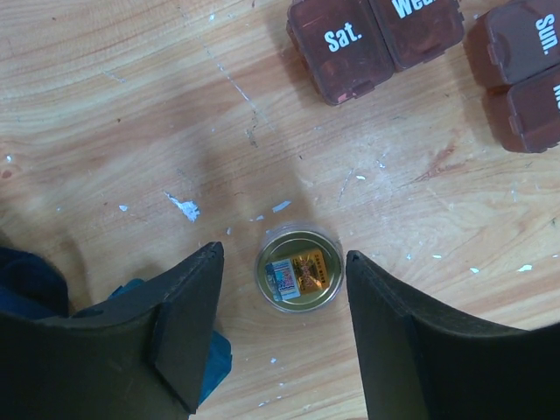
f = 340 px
How much extra distance from the camera does pixel 7,200 have compared with pixel 525,346 in cm? The gap is 10.7 cm.
Which is nearest the camera out of pixel 201,266 and pixel 115,194? The nearer one is pixel 201,266.
Okay, pixel 116,377 versus pixel 266,173: which one's closer to the camera? Pixel 116,377, by the look of it.
How far does the camera sit from pixel 150,122 in cm? 14.5 cm from the camera.
how far is it pixel 266,173 to pixel 7,200
Answer in cm. ~11.5 cm
how far is pixel 116,377 from pixel 525,346 in real life
Answer in cm. That's roughly 6.4 cm.
Estimate the true distance between pixel 150,122 and pixel 201,266. Answer in cm. About 7.0 cm, straight-line.
